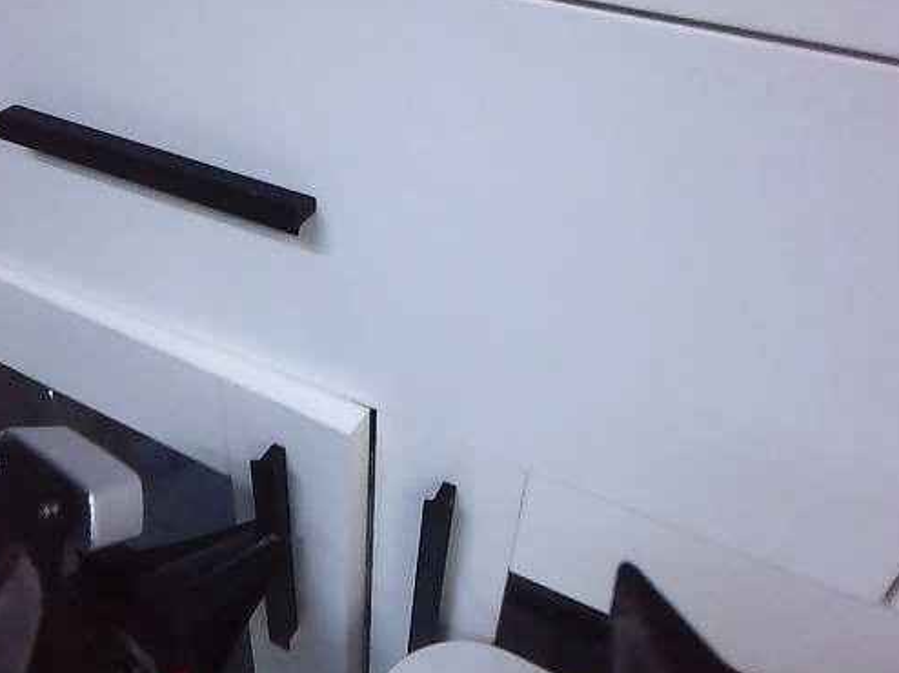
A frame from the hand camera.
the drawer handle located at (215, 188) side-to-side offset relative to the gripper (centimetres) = left: 6.3
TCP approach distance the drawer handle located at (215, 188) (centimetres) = 21.1
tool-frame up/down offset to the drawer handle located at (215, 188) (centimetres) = down: 5.8
